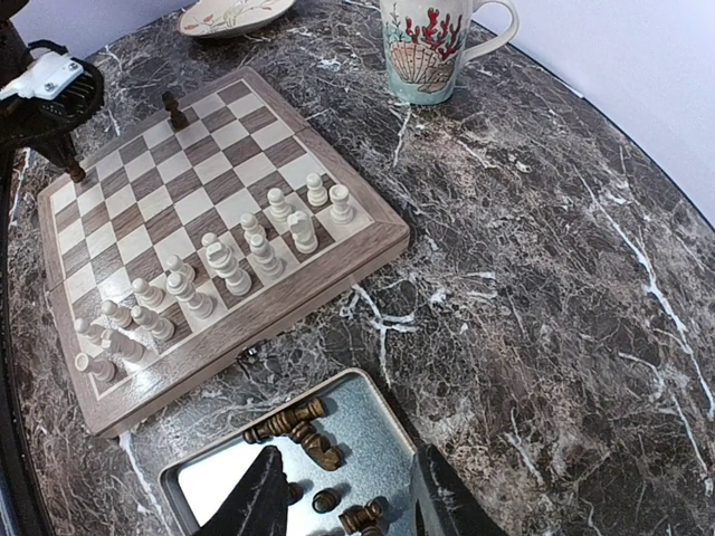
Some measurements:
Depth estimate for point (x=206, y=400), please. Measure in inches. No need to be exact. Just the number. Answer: 10
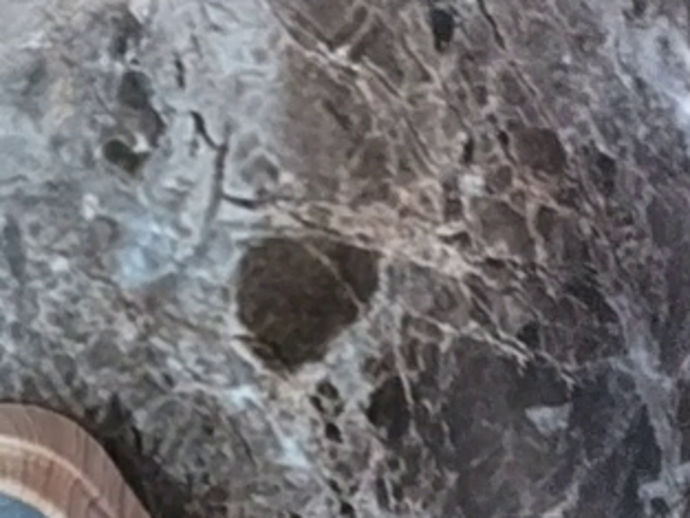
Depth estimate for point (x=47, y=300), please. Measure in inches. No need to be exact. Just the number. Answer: 3
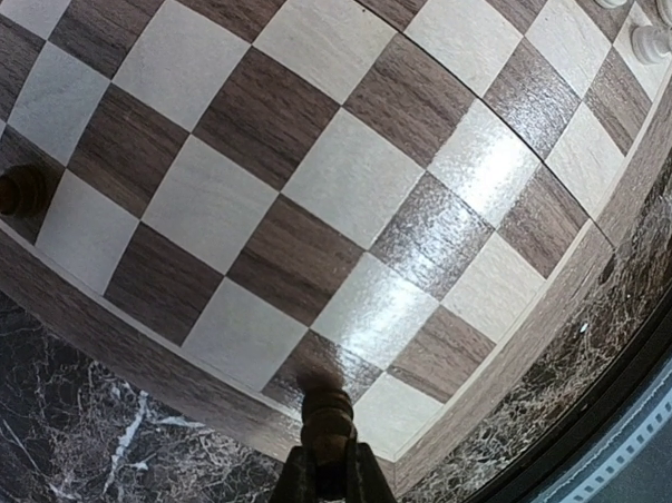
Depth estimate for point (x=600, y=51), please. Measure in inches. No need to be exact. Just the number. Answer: 4
